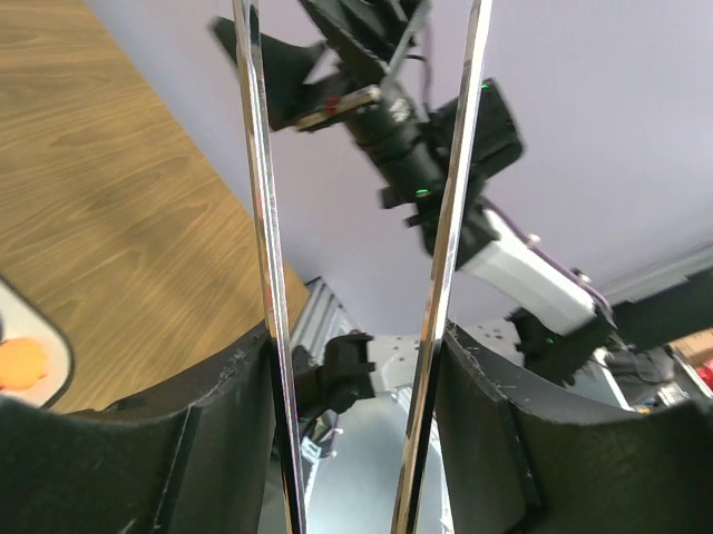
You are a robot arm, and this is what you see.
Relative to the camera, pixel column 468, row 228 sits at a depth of 16.0 inches.
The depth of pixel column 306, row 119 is 13.3 inches.
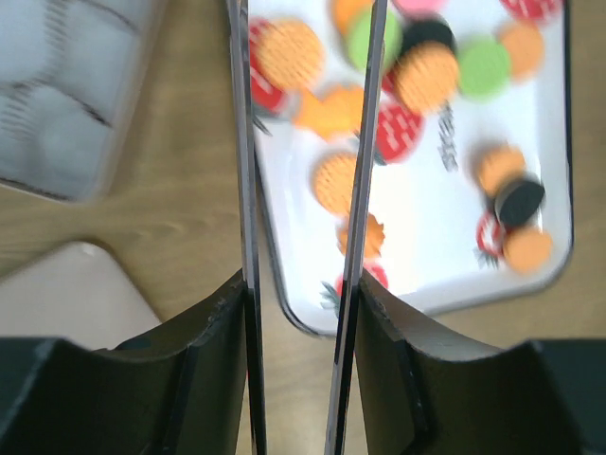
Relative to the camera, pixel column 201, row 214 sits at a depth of 11.6 inches.
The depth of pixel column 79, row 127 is 10.1 inches.
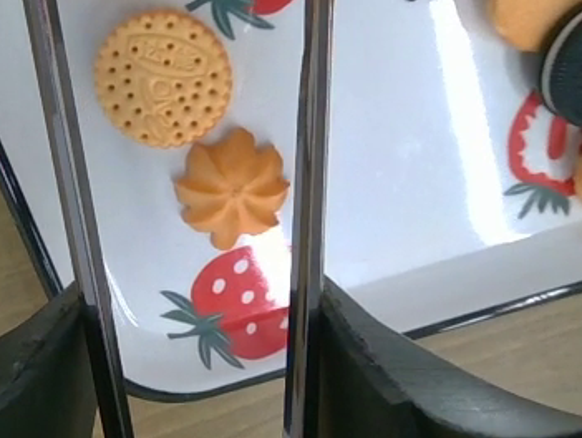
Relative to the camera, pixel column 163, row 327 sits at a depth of 10.4 inches.
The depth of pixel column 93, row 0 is 8.6 inches.
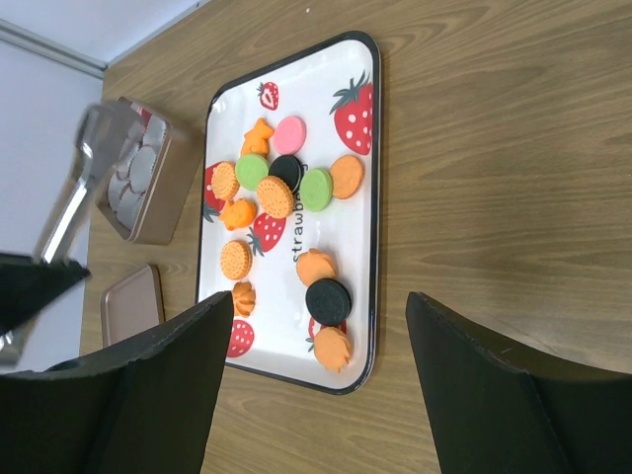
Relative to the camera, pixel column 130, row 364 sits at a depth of 2.9 inches.
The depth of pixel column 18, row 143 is 28.5 inches.
